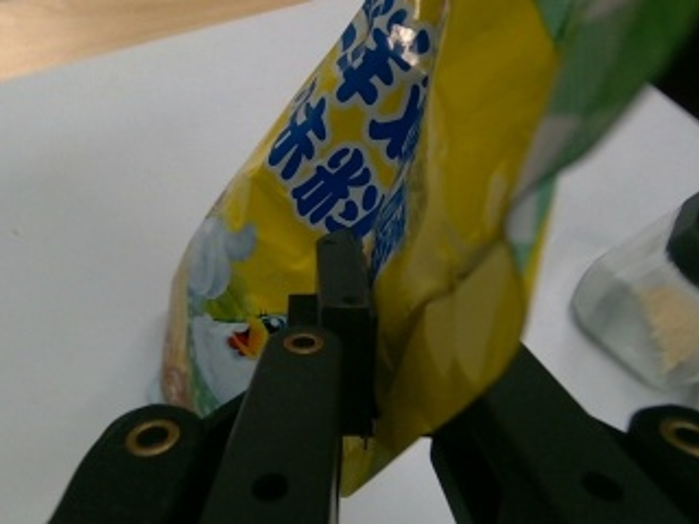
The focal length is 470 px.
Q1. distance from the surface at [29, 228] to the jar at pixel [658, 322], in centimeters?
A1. 30.6 centimeters

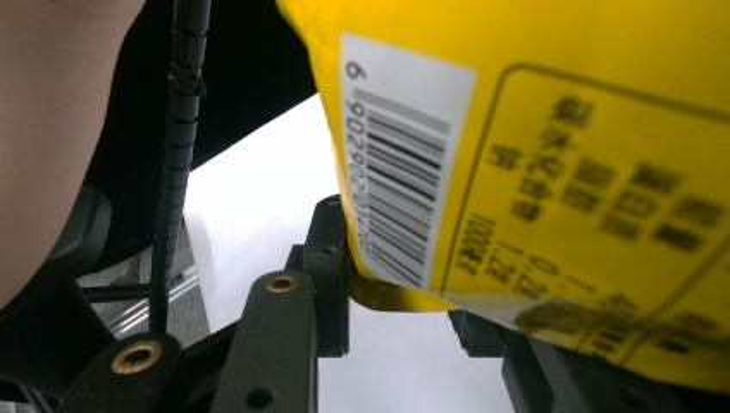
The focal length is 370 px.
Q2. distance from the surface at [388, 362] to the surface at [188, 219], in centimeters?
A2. 23.7 centimeters

